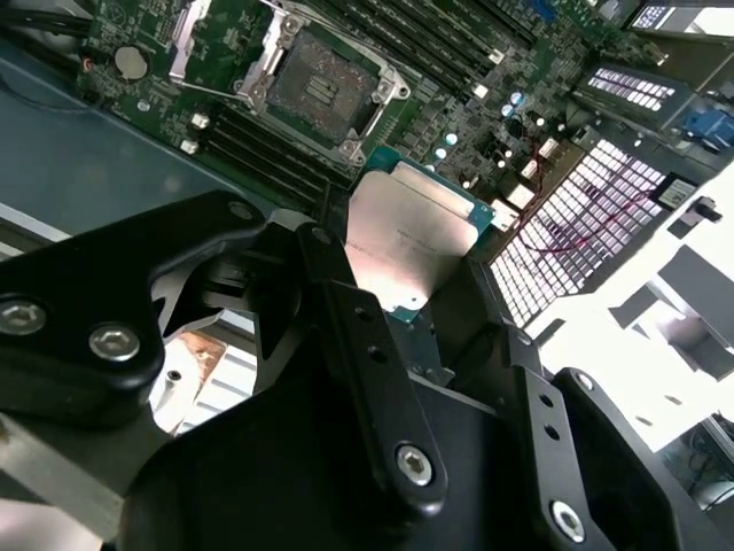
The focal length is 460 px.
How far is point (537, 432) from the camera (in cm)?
8.1
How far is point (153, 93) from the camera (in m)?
0.307
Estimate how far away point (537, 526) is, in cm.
6.4
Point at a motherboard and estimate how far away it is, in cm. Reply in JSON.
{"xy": [279, 94], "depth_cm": 30.4}
